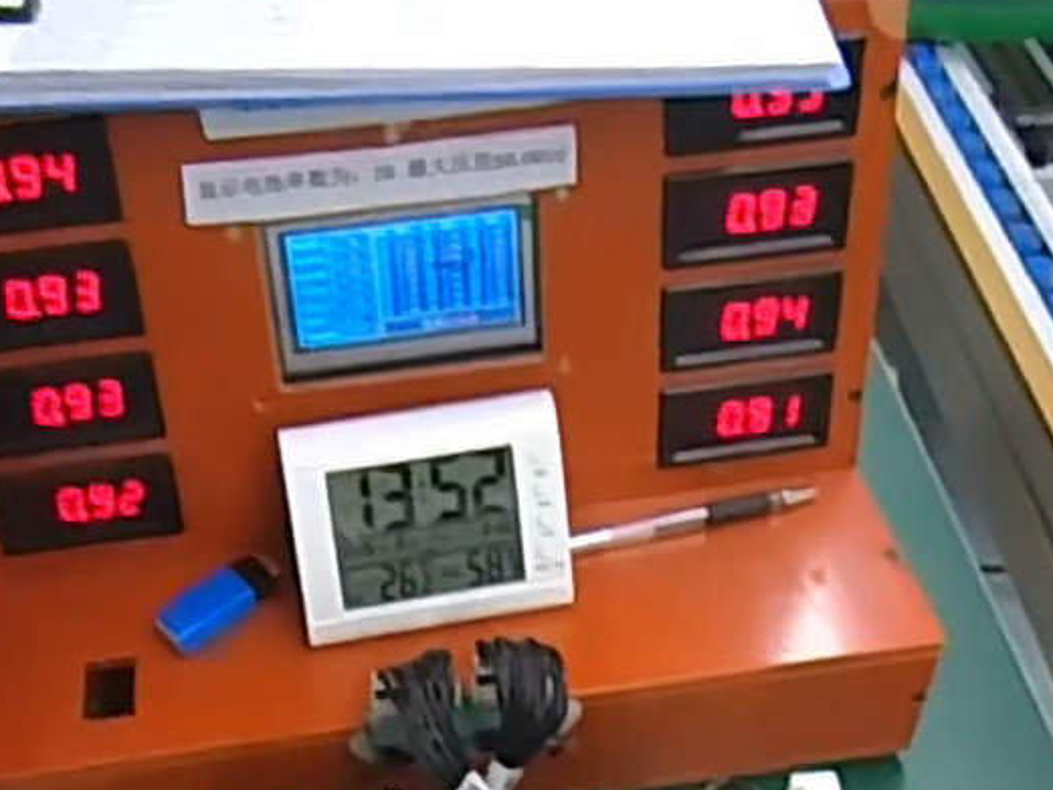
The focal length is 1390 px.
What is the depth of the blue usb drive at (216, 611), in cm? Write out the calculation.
Endpoints: (164, 640), (273, 567)
Actual size ≈ 5.5 cm
Apparent size = √((273 − 164)² + (640 − 567)²) = 131 px
Depth = focal length × actual size / apparent size = 1390 × 5.5 / 131 = 58.4 cm
